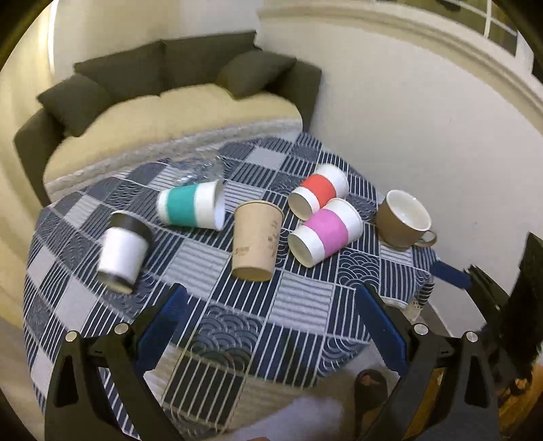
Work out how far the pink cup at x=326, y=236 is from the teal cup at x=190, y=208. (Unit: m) 0.185 metres
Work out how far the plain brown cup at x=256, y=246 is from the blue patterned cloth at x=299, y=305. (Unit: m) 0.096 metres
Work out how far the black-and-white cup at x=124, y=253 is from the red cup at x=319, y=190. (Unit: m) 0.294 metres
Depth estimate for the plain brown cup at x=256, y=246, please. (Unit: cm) 24.3 centimetres
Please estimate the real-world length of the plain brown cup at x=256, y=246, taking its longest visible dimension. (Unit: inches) 4.1 inches
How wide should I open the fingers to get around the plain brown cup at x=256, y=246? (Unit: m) 0.056 metres
